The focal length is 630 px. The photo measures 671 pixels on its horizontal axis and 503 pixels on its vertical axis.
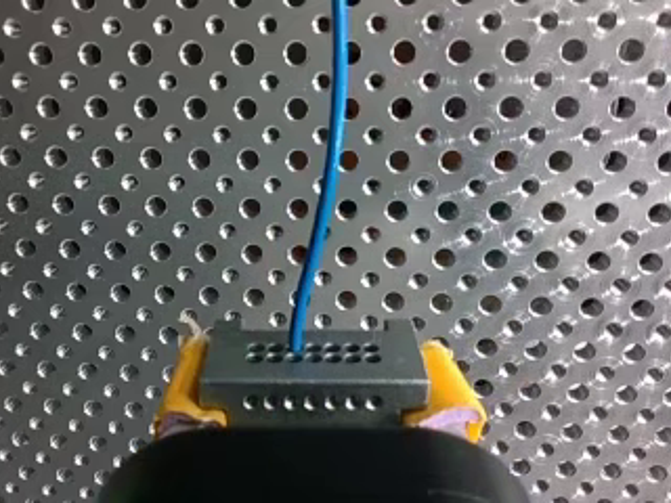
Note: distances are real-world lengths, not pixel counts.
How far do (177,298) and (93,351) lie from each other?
0.050m

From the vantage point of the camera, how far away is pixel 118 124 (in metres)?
0.252

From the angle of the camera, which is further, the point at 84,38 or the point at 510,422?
the point at 510,422

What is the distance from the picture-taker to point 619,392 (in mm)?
284

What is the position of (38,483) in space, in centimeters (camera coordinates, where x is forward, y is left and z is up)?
(31.3, 15.1, -11.8)

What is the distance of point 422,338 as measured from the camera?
10.80 inches

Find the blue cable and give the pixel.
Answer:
(326, 179)

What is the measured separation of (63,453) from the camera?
30.6 centimetres

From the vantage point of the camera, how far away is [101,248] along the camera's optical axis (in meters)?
0.269

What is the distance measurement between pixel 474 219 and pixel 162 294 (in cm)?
13.8

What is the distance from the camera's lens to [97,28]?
0.241m

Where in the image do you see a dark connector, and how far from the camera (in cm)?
[315,365], 11.1 cm

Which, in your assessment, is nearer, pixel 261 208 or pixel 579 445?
pixel 261 208

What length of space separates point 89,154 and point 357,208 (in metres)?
0.112

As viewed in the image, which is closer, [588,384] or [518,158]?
[518,158]

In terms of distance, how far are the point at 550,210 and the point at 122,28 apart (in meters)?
0.182

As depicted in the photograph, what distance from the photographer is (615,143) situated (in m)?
0.245

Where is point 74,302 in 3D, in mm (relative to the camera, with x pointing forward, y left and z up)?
(279, 117, -23)

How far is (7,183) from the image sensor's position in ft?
0.861
